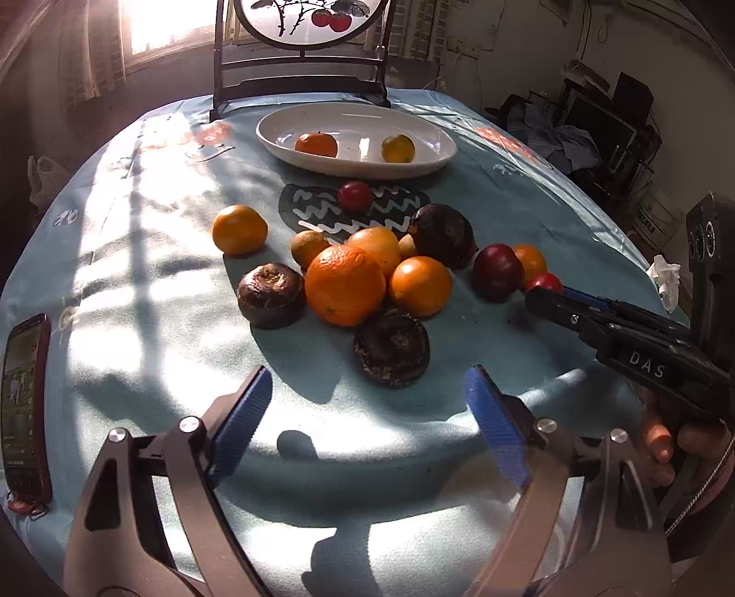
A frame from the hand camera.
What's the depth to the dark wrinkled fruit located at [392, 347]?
Looks like 14.5 cm.
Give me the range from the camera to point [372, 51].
Roughly 80.9 cm from the viewpoint.
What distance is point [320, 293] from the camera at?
Around 14.8 cm.
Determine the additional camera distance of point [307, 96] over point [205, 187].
Point [307, 96] is farther by 26.7 cm.
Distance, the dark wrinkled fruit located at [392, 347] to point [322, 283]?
Somewhere around 5.0 cm.
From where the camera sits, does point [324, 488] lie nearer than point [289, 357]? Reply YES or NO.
YES
